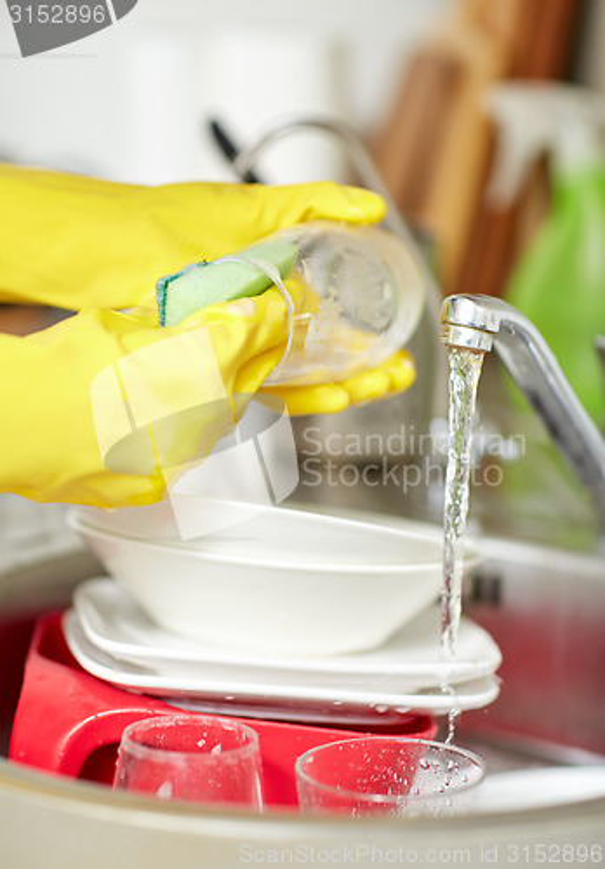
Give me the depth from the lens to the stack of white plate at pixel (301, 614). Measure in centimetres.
about 81.9 cm
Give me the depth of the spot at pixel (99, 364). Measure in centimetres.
about 71.4 cm
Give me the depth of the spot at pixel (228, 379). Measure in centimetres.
about 73.0 cm
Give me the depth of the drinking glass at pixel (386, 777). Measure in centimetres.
about 74.1 cm
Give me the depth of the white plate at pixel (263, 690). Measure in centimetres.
about 78.5 cm
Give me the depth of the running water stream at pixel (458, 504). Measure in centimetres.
about 78.3 cm
